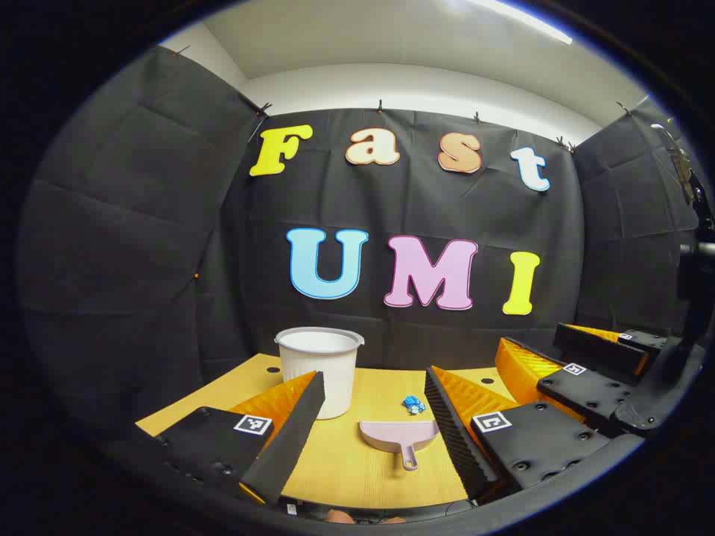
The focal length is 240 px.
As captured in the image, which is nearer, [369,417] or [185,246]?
[369,417]

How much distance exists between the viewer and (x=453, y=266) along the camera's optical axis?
2.976ft

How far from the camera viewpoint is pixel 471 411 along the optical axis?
0.08 metres

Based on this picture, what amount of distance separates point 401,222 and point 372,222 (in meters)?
0.12

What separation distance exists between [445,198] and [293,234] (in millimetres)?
678

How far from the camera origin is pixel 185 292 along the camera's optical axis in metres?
0.75

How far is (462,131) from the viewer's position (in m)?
1.01

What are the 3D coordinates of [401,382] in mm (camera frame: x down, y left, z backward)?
(465, -155, -753)

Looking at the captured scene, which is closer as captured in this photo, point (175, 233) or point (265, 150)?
point (175, 233)

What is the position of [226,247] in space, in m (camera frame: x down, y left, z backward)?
(-0.106, 0.592, -0.954)

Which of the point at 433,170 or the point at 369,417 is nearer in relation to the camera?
the point at 369,417

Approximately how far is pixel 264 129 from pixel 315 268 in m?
0.97

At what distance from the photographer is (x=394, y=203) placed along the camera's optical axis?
0.96 meters

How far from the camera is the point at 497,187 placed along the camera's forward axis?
3.102 ft

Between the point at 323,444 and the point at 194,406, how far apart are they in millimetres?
359

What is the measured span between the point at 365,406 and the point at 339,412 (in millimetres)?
97

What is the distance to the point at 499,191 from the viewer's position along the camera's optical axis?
3.091ft

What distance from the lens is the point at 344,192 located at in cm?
99.2

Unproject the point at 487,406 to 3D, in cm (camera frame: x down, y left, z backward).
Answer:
(7.2, -5.9, -7.9)

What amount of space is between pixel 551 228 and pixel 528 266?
30.8 cm

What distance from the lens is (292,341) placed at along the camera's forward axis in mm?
599
